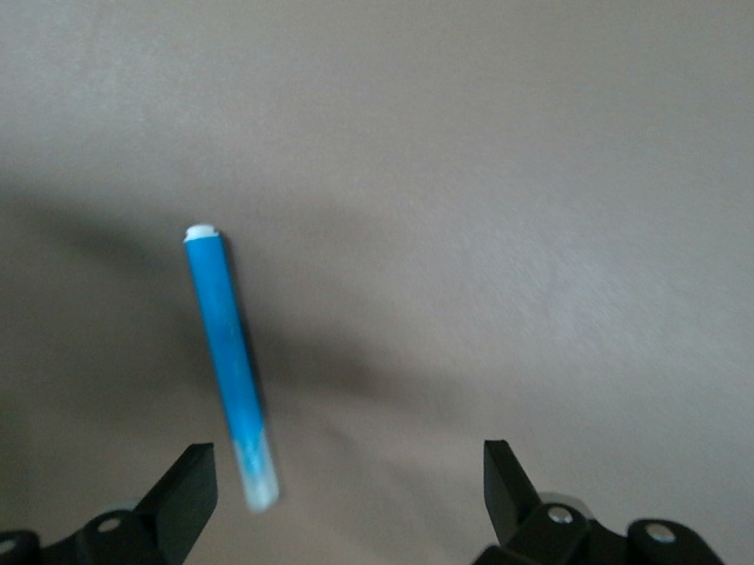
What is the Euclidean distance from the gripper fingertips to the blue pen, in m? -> 0.070
